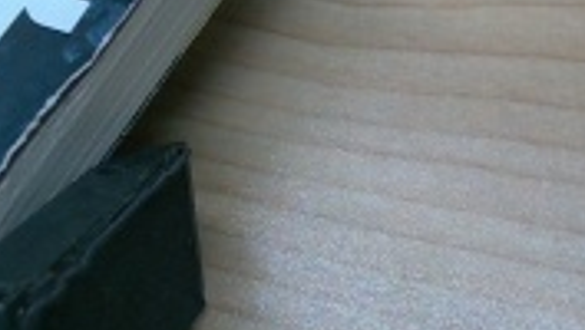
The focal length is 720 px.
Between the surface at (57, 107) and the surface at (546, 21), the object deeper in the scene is the surface at (546, 21).
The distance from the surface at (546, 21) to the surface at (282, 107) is 0.046m.
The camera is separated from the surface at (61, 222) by 0.075m.
